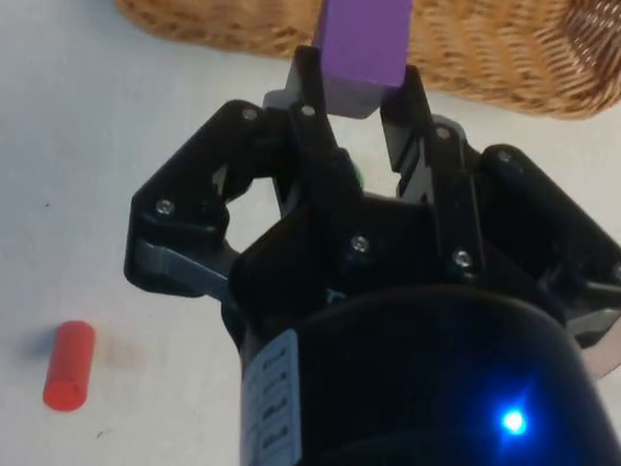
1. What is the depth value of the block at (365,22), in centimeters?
21.7 centimeters
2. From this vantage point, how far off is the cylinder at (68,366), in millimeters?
482 millimeters
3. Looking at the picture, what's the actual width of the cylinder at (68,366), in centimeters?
2.8 centimeters
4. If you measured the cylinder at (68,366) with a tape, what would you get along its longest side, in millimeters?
66 millimeters
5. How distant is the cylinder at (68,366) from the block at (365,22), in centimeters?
35.1 centimeters
